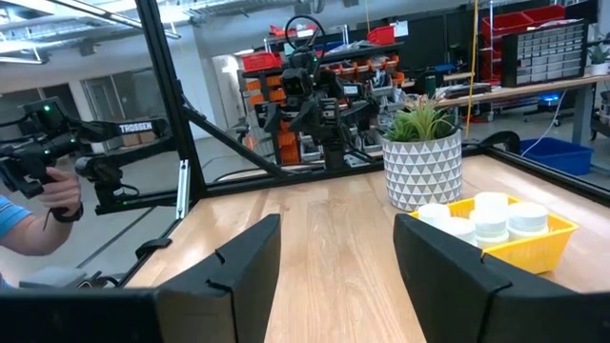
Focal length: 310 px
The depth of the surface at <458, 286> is 7 cm.
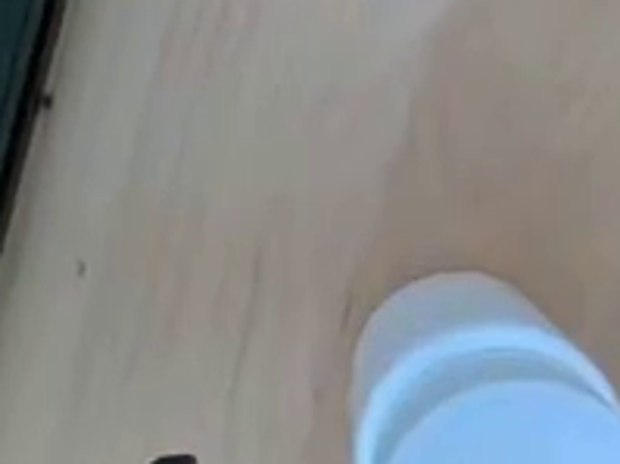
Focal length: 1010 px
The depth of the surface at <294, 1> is 18 cm.
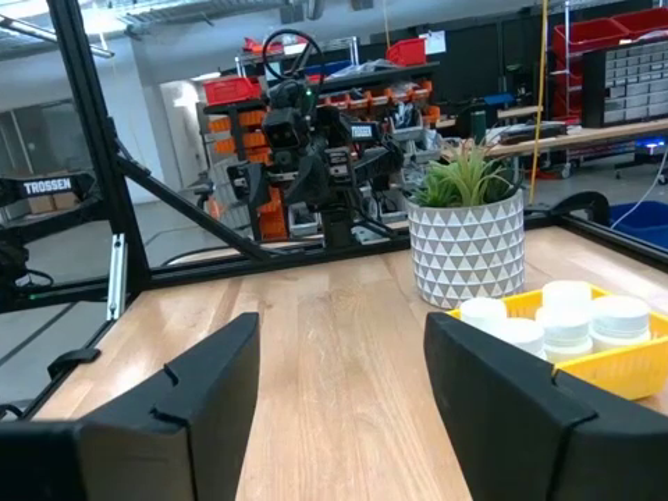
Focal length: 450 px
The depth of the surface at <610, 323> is 34 cm.
